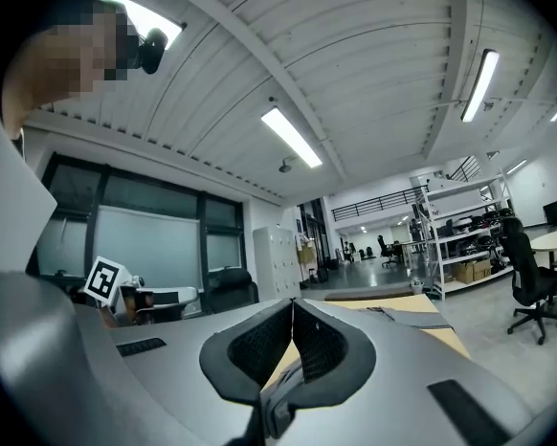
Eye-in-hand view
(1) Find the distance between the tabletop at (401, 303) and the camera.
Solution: 0.68 m
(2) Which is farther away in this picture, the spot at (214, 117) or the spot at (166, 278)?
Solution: the spot at (166, 278)
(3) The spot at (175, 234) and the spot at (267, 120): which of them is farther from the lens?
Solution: the spot at (175, 234)
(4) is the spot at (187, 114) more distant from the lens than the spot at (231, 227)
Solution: no
